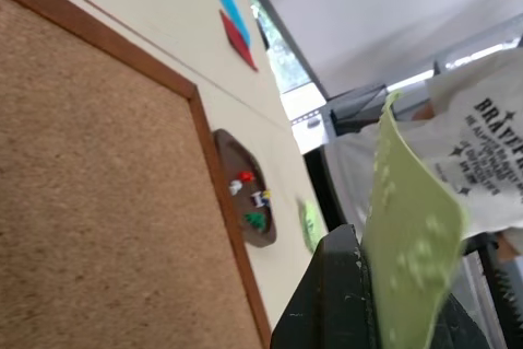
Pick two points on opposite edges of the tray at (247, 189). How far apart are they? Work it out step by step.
True size ≈ 9.9 cm
Opposite edges: (229, 132), (266, 245)
Size in pixels = √((266 - 229)² + (245 - 132)²) = 119 px
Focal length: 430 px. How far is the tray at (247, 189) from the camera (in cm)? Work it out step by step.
Distance = focal length × true size / size in pixels = 430 × 9.9 / 119 = 35.8 cm
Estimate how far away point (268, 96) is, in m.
0.578
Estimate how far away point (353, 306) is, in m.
0.067
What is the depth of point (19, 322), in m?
0.128
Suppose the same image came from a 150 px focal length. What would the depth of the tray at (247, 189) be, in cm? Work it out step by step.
Distance = focal length × true size / size in pixels = 150 × 9.9 / 119 = 12.5 cm
